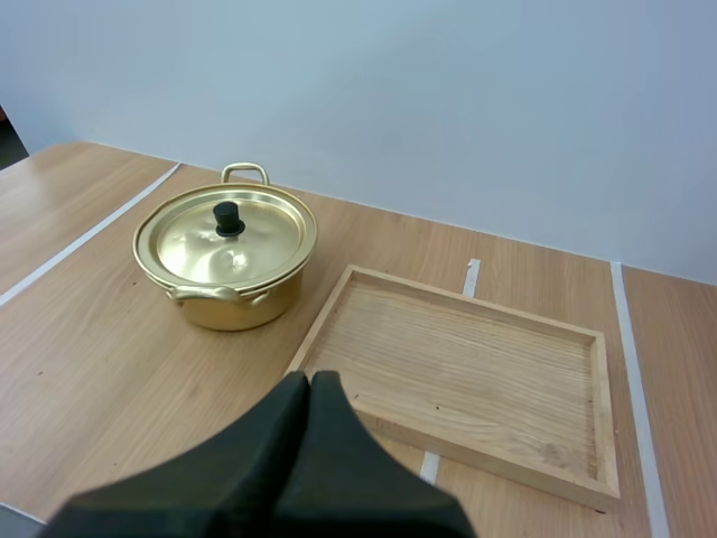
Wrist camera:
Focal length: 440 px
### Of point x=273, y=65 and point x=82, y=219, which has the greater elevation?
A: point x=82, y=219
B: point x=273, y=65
B

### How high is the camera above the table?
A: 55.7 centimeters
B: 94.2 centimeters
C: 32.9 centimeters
C

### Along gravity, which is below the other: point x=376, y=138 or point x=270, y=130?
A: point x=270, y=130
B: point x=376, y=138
A

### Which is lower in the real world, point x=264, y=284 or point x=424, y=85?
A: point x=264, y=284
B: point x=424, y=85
A

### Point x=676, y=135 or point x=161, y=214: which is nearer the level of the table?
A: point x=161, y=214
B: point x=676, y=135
A

